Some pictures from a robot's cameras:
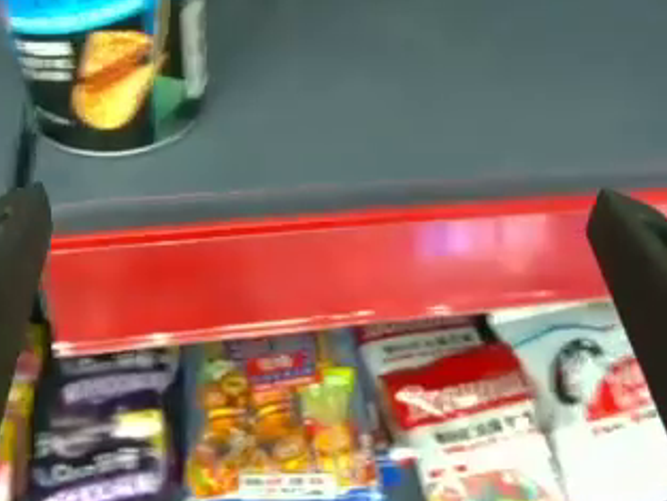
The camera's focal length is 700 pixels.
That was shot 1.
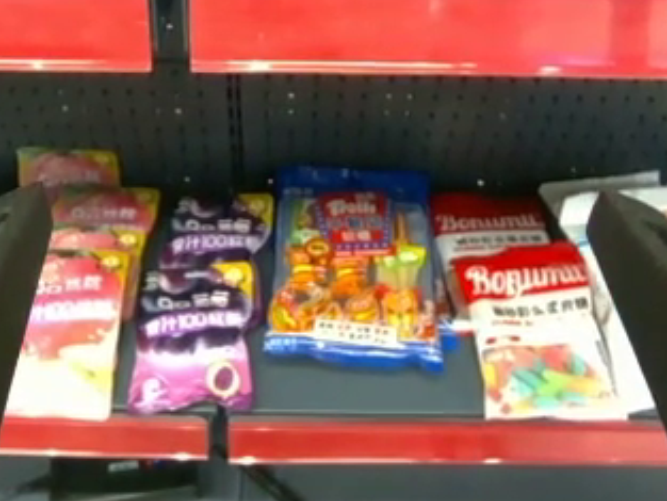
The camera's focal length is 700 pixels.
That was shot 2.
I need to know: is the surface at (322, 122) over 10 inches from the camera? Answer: Yes.
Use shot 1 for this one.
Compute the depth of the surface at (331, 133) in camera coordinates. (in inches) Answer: About 9.7 inches.
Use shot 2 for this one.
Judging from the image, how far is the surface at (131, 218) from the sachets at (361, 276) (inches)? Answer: About 9.4 inches.
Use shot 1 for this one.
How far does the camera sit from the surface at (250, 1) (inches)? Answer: About 12.3 inches.
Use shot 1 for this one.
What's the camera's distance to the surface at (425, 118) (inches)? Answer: About 10.2 inches.
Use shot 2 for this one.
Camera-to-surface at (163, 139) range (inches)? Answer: About 28.3 inches.
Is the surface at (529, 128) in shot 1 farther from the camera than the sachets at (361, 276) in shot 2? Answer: No.
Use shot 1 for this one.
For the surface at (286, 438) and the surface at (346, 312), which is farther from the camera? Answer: The surface at (286, 438).
